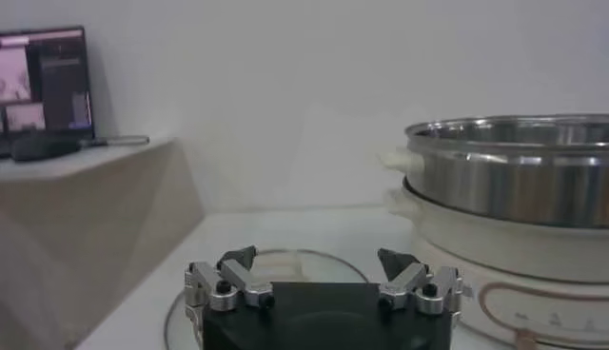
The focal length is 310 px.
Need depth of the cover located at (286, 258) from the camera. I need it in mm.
~566 millimetres
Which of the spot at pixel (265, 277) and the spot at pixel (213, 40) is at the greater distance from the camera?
the spot at pixel (213, 40)
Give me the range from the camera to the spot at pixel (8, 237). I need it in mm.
~526 millimetres
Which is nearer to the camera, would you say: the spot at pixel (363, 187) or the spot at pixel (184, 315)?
the spot at pixel (184, 315)
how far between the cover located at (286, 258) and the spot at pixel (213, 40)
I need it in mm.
~487 millimetres
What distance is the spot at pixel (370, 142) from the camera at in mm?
~717 millimetres
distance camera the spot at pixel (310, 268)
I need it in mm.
~527 millimetres
